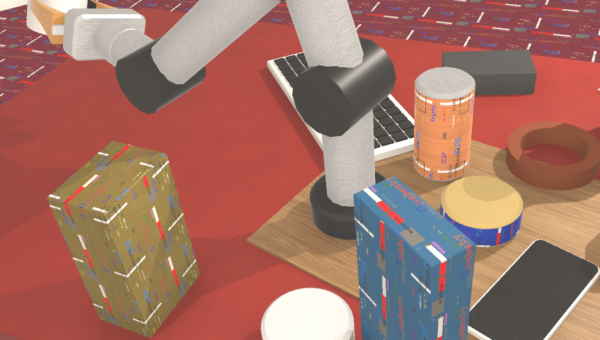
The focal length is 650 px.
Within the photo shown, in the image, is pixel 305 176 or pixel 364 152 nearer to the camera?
pixel 364 152

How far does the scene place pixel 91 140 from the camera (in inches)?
36.23

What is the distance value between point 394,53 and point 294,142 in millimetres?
276

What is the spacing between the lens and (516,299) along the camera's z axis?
611 mm

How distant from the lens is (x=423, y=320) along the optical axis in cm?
46.2

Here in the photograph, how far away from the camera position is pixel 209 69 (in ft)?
3.462

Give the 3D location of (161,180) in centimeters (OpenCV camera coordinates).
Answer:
(-12.7, 1.0, 59.4)

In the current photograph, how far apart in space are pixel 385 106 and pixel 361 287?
1.270 ft

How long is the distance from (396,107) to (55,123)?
0.505 meters

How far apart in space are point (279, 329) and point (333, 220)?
15.2cm

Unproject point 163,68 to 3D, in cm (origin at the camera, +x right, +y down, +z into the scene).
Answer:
(-15.1, -11.2, 71.5)

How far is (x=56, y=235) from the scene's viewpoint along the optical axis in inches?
30.12

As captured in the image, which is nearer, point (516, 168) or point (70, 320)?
point (70, 320)

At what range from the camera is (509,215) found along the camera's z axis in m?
0.663

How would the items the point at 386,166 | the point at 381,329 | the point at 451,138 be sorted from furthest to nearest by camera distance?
the point at 386,166 → the point at 451,138 → the point at 381,329

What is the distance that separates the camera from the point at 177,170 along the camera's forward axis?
2.769ft

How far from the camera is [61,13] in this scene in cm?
80.5
